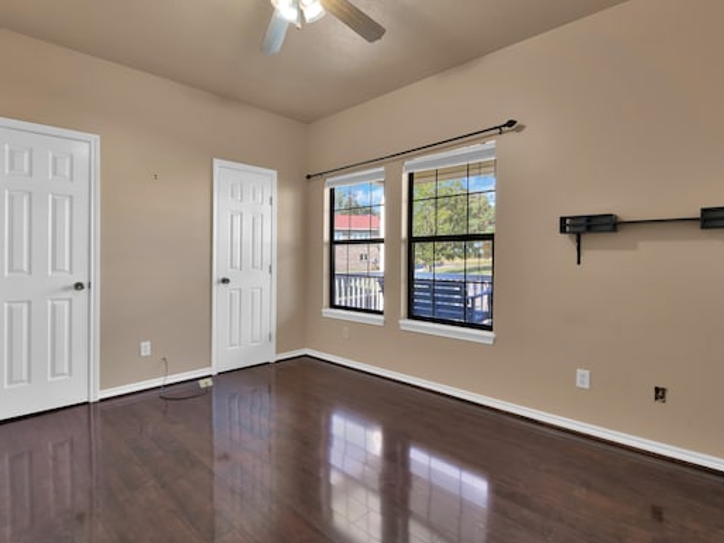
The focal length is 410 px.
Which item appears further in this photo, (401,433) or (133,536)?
(401,433)

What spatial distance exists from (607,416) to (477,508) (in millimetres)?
1350

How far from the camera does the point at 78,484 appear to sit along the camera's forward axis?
2.08 m

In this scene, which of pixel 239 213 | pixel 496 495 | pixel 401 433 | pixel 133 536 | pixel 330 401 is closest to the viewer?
pixel 133 536

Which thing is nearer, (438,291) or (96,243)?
(96,243)

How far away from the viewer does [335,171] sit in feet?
14.8

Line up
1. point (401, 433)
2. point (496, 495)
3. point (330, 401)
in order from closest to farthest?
point (496, 495) < point (401, 433) < point (330, 401)

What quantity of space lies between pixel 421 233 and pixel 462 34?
167 cm

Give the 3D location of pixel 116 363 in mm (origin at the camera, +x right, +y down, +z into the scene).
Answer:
(-2110, 784, 3369)

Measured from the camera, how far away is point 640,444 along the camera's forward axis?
8.82 feet

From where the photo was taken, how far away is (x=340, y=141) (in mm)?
4517

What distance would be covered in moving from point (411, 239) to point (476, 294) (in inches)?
32.6

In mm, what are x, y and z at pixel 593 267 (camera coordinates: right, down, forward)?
(1575, -31, 2880)

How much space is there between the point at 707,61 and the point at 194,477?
12.3ft

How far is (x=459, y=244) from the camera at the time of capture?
368 cm

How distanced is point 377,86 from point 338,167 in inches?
39.5

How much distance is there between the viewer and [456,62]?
11.2 feet

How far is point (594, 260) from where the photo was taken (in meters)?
2.88

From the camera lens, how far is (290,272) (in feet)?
15.6

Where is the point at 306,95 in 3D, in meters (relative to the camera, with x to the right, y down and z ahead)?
(-0.56, -1.75, 3.99)

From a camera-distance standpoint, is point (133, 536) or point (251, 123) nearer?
point (133, 536)

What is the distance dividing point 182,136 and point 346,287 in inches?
91.1

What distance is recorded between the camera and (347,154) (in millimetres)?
4441
